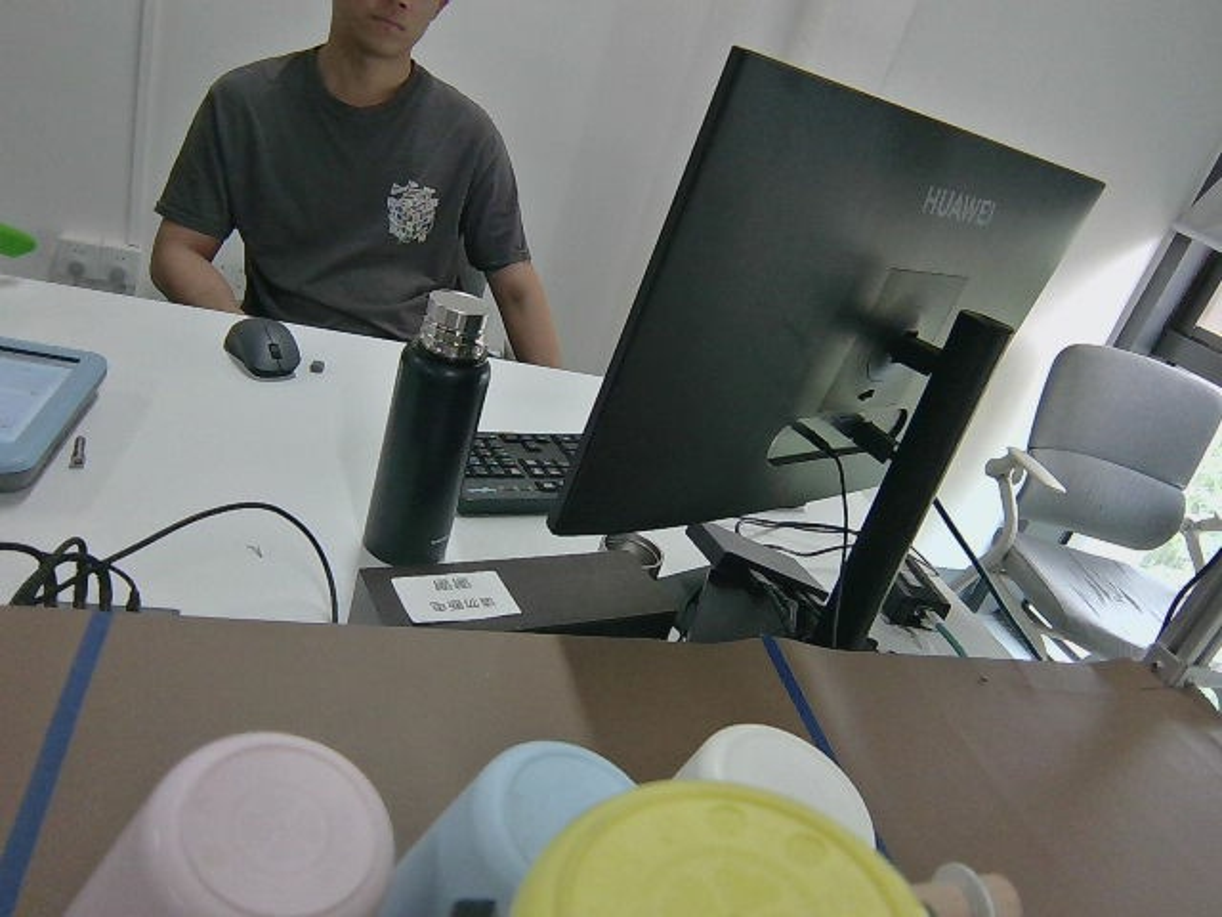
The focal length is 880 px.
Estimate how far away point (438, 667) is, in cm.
49.5
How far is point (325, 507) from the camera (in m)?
0.779
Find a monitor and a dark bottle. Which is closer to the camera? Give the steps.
Monitor: at (842, 224), depth ≈ 56.6 cm
Dark bottle: at (443, 363), depth ≈ 66.1 cm
Depths: 56.6 < 66.1
Answer: monitor
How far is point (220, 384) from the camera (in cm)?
91.6
